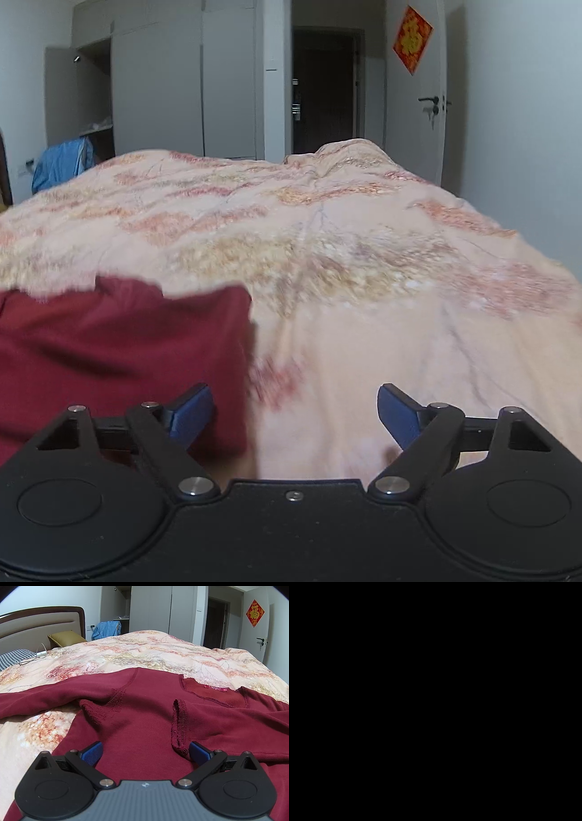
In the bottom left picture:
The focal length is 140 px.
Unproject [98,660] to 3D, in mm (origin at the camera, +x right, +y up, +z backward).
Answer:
(-173, 180, -424)

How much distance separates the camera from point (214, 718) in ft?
0.580

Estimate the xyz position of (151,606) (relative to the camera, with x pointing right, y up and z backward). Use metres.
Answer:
(0.070, 2.105, -2.072)

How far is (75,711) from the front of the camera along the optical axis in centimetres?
17.5

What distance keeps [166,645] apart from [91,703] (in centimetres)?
94.9

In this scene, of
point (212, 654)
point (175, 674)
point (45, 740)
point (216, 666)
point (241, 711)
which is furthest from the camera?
point (212, 654)

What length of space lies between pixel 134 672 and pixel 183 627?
2579 millimetres

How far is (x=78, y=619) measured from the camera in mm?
1389

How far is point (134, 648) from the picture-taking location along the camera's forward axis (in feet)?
2.144

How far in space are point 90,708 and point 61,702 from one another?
2.33 inches

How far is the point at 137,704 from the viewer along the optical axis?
194 mm

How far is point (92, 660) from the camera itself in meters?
0.426

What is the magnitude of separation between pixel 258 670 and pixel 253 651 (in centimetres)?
170.3

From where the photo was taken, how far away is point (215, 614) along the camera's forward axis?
9.462ft

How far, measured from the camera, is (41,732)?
0.131 meters

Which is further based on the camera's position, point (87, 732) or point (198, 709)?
point (198, 709)

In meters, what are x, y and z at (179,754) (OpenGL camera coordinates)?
(0.034, -0.045, -0.138)

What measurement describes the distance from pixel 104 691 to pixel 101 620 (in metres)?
2.793

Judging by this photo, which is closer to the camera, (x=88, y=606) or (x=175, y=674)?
(x=175, y=674)

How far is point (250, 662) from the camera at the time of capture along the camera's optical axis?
2.402 ft

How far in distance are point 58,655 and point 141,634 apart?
0.945 meters

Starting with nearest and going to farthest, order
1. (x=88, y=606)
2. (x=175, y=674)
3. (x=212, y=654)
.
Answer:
(x=175, y=674), (x=212, y=654), (x=88, y=606)

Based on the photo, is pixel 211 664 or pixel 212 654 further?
pixel 212 654
